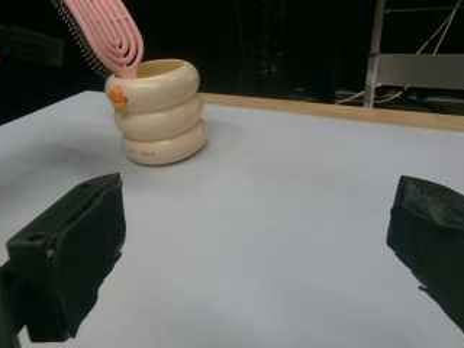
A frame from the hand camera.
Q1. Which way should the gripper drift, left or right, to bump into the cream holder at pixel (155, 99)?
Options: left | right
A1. left

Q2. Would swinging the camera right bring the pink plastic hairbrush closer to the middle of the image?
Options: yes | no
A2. no

